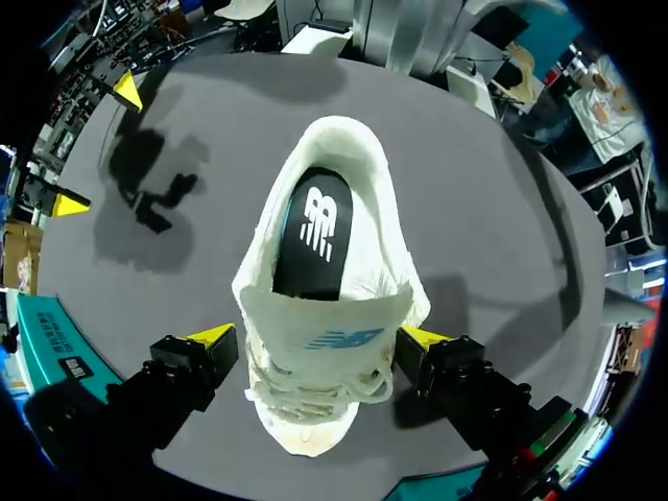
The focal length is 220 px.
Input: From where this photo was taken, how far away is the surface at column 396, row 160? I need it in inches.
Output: 9.4 in
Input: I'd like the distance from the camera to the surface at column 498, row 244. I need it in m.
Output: 0.225 m
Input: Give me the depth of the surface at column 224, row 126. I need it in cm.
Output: 24.5 cm
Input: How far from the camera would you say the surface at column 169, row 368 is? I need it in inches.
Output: 2.2 in
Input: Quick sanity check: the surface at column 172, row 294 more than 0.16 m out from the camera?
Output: yes
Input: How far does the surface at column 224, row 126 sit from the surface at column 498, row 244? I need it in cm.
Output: 39.8 cm
